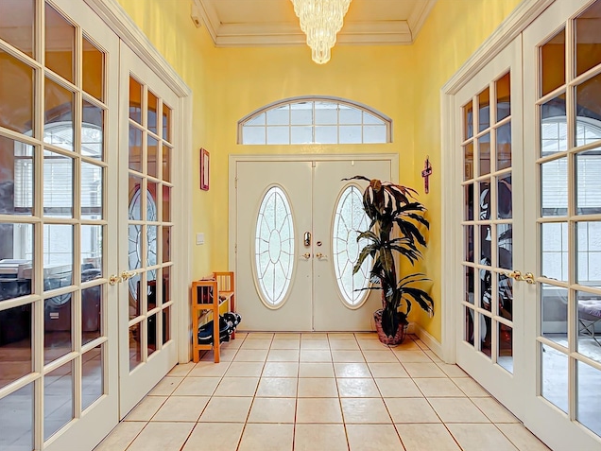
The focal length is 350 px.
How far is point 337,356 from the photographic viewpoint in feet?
9.98

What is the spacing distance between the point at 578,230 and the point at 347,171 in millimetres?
2384

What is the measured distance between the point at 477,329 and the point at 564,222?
1163 millimetres

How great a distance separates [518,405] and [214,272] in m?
2.72

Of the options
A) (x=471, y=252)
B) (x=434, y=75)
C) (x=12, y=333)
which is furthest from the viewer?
(x=434, y=75)

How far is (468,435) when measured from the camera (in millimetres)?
1873

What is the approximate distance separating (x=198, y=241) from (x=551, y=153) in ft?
8.85

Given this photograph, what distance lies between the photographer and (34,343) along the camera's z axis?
4.56ft

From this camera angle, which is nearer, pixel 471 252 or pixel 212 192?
pixel 471 252

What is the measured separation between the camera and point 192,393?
7.71 ft

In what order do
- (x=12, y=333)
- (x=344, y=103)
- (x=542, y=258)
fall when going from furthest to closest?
(x=344, y=103) > (x=542, y=258) > (x=12, y=333)

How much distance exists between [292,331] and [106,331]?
2.20 metres

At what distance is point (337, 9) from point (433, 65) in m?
1.27

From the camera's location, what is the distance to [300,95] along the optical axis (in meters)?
3.78

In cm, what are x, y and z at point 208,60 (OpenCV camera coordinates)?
(-96, -171, 359)

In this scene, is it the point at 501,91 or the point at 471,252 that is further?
the point at 471,252

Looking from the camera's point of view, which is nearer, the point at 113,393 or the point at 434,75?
the point at 113,393

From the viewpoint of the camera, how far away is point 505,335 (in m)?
2.19

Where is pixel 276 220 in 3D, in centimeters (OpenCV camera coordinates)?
(-26, -5, 380)

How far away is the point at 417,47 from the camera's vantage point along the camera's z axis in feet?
11.8

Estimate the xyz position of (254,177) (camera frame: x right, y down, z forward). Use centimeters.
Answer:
(-50, -53, 379)

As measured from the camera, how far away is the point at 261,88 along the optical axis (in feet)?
12.4

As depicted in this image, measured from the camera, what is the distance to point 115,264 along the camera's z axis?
195 centimetres
